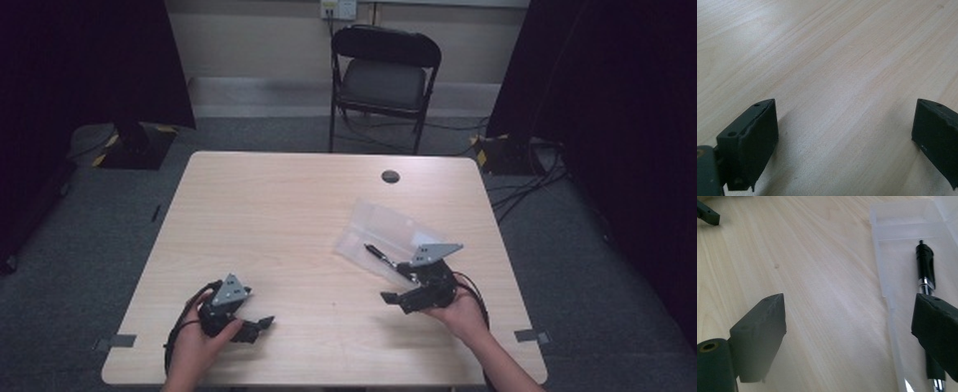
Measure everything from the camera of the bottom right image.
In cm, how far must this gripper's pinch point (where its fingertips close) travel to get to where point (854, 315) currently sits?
4.5

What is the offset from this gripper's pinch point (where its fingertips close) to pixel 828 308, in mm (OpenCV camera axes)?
(-12, 5, 48)

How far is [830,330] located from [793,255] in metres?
0.10

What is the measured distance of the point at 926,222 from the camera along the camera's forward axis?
207 mm

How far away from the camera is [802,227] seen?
8.98 inches

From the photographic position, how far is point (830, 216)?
235 mm

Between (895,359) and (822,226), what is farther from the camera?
(822,226)

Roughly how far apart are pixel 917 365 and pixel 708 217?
290 millimetres

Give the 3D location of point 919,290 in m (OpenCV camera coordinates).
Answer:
(0.084, -0.003, 0.158)

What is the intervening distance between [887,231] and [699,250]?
9.18 inches

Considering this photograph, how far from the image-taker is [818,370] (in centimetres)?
13.3

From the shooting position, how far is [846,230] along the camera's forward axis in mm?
215

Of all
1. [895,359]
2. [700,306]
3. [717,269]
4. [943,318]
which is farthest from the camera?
[717,269]

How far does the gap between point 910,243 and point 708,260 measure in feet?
0.77

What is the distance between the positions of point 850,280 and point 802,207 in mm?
147

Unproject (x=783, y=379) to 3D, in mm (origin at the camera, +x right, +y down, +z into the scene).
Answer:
(-33, 64, 133)

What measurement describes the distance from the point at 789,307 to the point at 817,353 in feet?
0.17

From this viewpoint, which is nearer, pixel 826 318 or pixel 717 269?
pixel 826 318

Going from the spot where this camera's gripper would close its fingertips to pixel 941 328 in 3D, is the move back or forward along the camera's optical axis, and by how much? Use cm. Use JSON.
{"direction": "back", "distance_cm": 3.9}

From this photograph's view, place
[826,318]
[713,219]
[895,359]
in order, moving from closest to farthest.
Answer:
1. [895,359]
2. [826,318]
3. [713,219]

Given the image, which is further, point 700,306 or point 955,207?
point 955,207

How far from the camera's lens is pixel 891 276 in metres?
0.17

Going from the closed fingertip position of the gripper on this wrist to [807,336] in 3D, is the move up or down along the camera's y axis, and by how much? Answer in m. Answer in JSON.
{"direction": "down", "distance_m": 0.027}

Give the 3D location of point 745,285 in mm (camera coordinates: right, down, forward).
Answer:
(-85, -9, 187)

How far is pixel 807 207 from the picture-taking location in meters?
0.25

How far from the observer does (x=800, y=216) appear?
0.24 m

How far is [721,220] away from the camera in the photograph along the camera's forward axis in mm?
258
